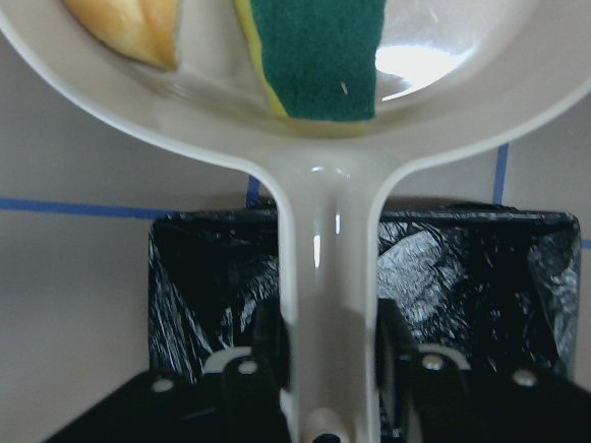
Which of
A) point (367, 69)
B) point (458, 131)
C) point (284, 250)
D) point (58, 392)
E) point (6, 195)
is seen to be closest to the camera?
point (284, 250)

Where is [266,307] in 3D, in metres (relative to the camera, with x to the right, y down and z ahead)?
(-0.009, 0.027, 0.152)

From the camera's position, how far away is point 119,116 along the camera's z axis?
144 mm

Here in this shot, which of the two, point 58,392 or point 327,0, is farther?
point 58,392

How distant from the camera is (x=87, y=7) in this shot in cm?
16.8

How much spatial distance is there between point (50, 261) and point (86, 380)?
114mm

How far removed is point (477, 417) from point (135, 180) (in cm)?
37.7

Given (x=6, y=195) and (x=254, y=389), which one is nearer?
(x=254, y=389)

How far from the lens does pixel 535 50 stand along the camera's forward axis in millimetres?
182

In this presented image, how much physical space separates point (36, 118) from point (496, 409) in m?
0.415

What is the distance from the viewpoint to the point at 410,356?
11.9 centimetres

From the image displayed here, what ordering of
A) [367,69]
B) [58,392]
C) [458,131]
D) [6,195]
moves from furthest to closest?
[58,392], [6,195], [367,69], [458,131]

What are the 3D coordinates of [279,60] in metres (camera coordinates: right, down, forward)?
(-0.006, -0.064, 0.186)

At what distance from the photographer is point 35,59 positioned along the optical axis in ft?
0.441

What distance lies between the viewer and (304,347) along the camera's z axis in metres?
0.144

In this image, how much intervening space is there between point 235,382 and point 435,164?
0.300 ft

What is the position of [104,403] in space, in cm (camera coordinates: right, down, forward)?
(-3.9, 3.8, 9.8)

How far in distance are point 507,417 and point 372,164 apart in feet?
0.271

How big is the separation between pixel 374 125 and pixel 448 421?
5.10 inches

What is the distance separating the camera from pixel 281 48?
0.607ft

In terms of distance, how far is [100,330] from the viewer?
43.3 centimetres

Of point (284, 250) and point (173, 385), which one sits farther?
point (284, 250)

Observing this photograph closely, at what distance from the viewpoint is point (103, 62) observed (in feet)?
0.551
